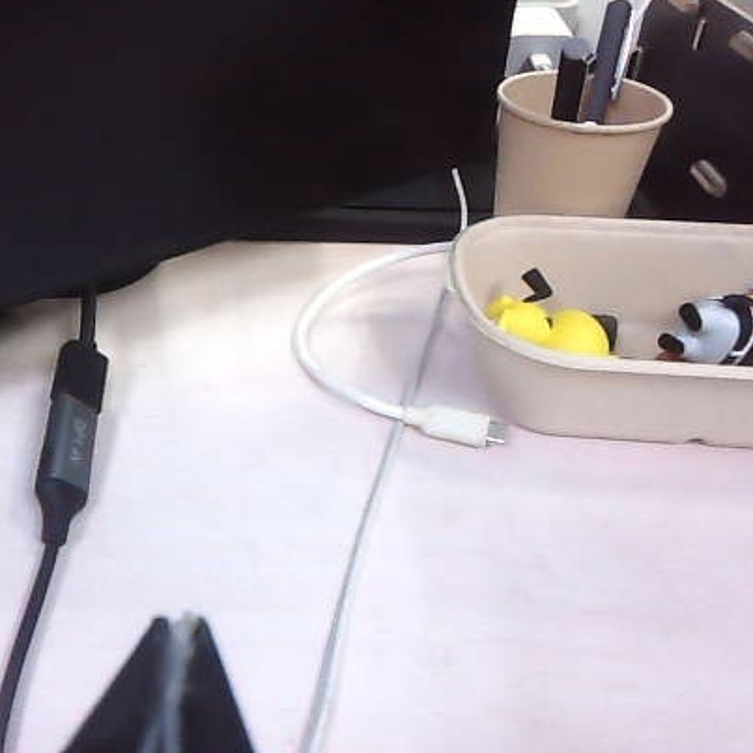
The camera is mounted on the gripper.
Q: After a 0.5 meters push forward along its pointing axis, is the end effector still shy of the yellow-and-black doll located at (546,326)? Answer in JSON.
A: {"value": false}
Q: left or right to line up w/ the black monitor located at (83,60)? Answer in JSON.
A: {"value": "left"}
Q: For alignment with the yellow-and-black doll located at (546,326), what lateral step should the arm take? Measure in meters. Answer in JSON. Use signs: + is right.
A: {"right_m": 0.12}
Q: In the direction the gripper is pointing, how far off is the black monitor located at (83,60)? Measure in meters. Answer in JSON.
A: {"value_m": 0.23}
